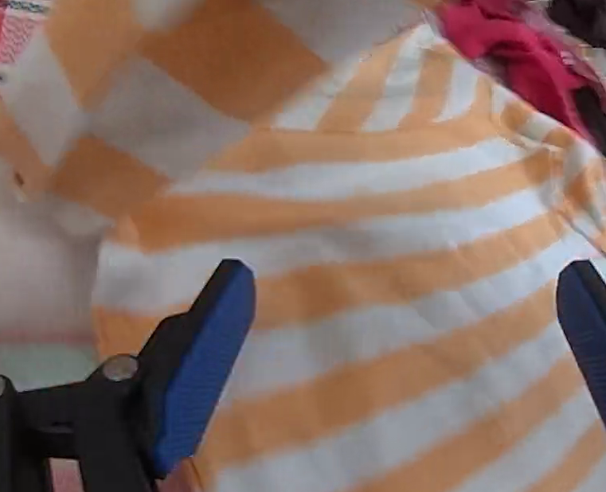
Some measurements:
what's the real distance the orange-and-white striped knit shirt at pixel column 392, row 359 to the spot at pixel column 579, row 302 about 13.3 centimetres
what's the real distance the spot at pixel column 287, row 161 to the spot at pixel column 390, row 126 about 9.1 centimetres
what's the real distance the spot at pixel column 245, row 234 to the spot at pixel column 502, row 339 about 15.7 centimetres
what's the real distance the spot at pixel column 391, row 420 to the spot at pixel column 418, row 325 about 5.3 centimetres
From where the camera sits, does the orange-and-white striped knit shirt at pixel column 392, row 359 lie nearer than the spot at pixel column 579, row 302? no
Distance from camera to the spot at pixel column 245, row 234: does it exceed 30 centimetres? no
